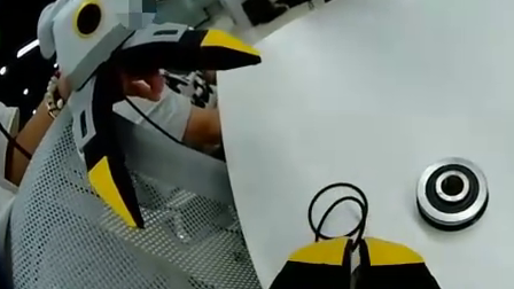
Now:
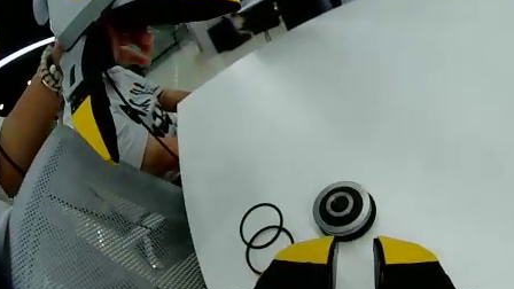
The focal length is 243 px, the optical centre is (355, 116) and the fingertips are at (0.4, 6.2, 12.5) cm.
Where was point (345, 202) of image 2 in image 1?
[460, 183]
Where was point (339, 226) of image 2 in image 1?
[440, 210]
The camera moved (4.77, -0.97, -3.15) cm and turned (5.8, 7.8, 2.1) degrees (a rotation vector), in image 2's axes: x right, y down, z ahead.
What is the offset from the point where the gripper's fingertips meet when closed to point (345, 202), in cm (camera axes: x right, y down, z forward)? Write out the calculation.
In image 1: (460, 183)
Lens distortion: too large to triangulate
Depth ≈ 16.2 cm
Right of the camera ≈ -0.7 cm
Down from the camera ≈ 6.0 cm
From the fingertips = (right, down, depth) − fingertips = (-0.7, 6.0, 16.2) − (0.4, 6.2, 12.5) = (-1.1, -0.2, 3.7) cm
Would the fingertips close on that exact spot? no
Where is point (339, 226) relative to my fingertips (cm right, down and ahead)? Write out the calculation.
In image 1: (440, 210)
Lens distortion: too large to triangulate
Depth ≈ 14.9 cm
Right of the camera ≈ -1.1 cm
Down from the camera ≈ 7.2 cm
From the fingertips = (right, down, depth) − fingertips = (-1.1, 7.2, 14.9) − (0.4, 6.2, 12.5) = (-1.5, 1.0, 2.4) cm
Would the fingertips close on that exact spot? no
